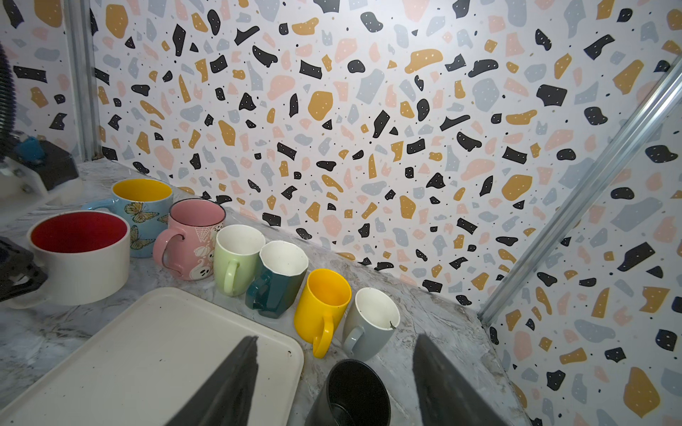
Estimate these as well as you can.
Looking down the gripper's axis, how far ahead of the tips is the round black mug seen at (354, 391)?
A. 0.528 meters B. 0.122 meters C. 0.058 meters D. 0.254 meters
=> B
Q: in the gripper's own frame, how should the end effector translate to align with the round black mug seen at (354, 391)?
A. 0.027 meters right and 0.258 meters down B. 0.027 meters left and 0.258 meters up C. 0.027 meters left and 0.258 meters down D. 0.027 meters right and 0.258 meters up
=> A
